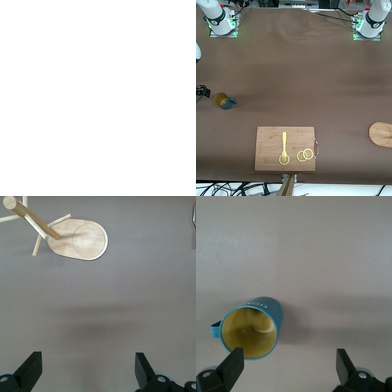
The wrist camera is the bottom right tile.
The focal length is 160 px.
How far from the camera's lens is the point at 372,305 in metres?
0.305

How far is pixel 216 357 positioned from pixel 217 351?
0.013m

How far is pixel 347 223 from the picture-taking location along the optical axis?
0.285 m

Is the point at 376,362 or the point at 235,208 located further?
the point at 376,362

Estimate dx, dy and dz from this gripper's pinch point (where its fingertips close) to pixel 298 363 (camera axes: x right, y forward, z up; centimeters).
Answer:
(1.2, 16.8, -8.8)

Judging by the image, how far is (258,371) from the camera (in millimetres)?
340

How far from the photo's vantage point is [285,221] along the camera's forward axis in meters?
0.291

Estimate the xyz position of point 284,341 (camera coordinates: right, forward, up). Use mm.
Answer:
(-20, 327, -99)

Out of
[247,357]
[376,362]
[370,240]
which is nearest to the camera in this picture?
[247,357]

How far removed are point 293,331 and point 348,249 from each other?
19.2 cm

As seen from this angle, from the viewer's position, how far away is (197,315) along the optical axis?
32.8 centimetres

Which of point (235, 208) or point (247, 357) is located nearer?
point (247, 357)

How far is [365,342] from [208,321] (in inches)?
12.81

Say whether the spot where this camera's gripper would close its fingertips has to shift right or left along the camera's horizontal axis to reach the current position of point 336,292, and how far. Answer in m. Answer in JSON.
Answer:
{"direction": "right", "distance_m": 0.087}

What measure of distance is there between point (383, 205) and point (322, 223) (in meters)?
0.114

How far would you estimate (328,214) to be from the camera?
285 mm

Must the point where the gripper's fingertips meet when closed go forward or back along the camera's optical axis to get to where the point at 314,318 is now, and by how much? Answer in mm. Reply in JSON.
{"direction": "forward", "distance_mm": 152}

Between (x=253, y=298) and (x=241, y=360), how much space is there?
181 millimetres

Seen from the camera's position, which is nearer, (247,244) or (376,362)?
(247,244)

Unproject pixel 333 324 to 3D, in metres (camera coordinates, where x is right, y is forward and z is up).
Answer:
(0.079, 0.315, -0.060)

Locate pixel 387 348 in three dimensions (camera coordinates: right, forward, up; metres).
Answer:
(0.195, 0.316, -0.113)

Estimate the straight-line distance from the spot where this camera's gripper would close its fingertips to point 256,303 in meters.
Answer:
0.111

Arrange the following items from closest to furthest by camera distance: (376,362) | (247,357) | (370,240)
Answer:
(247,357) → (370,240) → (376,362)

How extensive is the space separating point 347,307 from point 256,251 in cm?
20.7

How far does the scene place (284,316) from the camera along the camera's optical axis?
1.047 feet

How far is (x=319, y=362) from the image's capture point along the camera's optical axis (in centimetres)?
32.9

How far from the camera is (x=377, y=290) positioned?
11.82 inches
